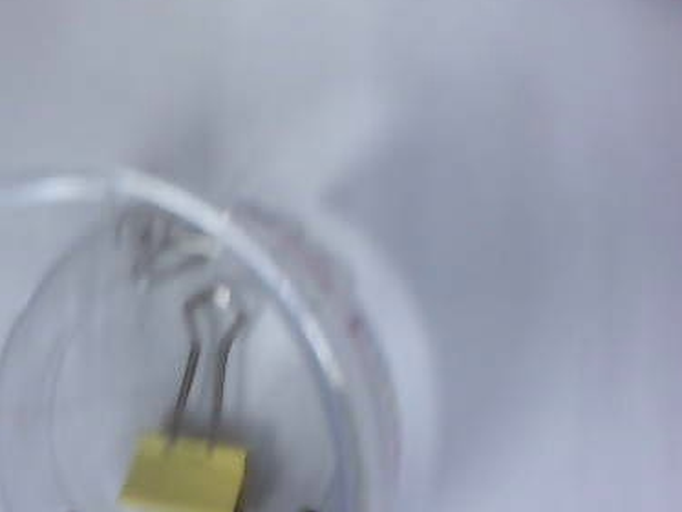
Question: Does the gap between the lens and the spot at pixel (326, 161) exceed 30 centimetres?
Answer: No.

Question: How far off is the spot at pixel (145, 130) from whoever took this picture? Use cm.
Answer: The depth is 19 centimetres.

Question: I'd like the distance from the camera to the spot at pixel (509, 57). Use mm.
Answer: About 178 millimetres.

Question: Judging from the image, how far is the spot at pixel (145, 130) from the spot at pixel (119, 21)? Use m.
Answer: Somewhere around 0.03 metres.

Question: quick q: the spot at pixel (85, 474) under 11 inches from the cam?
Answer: Yes.

